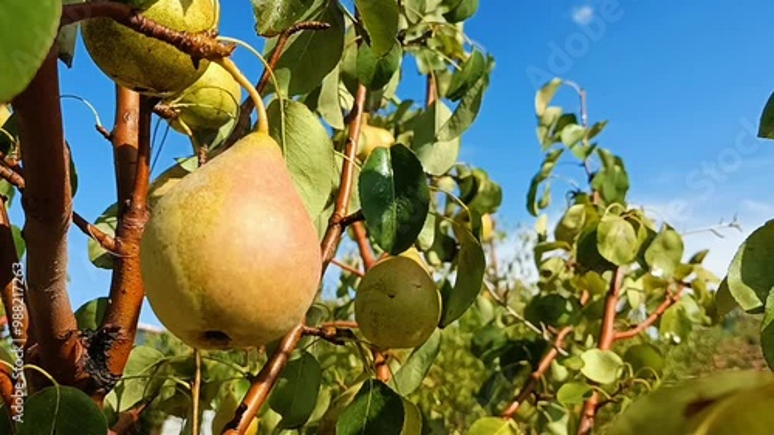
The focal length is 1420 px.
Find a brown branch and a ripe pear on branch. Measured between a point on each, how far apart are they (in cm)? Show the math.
Brown branch: at (47, 223), depth ≈ 61.7 cm
Ripe pear on branch: at (231, 248), depth ≈ 53.9 cm
Difference in the image plane ≈ 8.9 cm
Depth difference = 61.7 - 53.9 = 7.8 cm
Total distance = √(difference in the image plane² + depth difference²) = √(8.9² + 7.8²) = 11.8 cm
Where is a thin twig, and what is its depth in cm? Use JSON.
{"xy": [344, 183], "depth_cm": 84.6}
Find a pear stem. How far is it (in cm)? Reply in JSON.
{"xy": [250, 92], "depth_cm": 59.0}
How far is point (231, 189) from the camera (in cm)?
56.0
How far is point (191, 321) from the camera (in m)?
0.55
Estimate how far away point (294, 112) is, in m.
0.69
